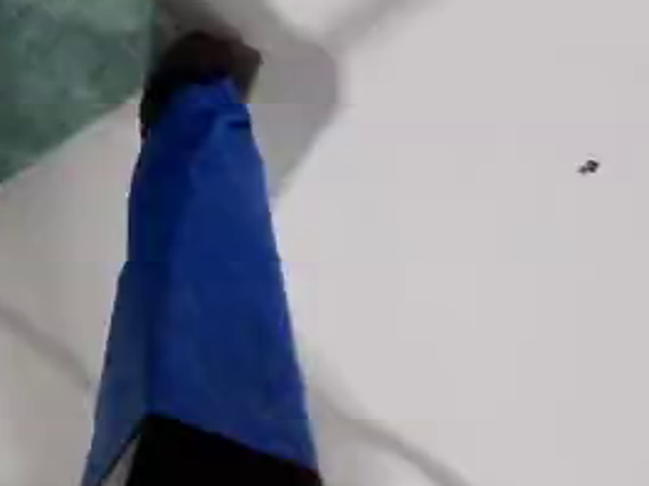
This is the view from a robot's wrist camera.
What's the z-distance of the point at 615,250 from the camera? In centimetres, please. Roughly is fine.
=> 21 cm from the camera.
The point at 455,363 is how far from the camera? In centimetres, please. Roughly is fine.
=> 23 cm or so.
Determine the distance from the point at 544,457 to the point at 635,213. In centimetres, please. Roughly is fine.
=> They're about 5 cm apart.
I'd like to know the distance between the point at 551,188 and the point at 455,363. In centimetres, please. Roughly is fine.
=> 4 cm
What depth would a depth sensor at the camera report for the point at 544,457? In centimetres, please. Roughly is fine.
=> Looks like 24 cm.
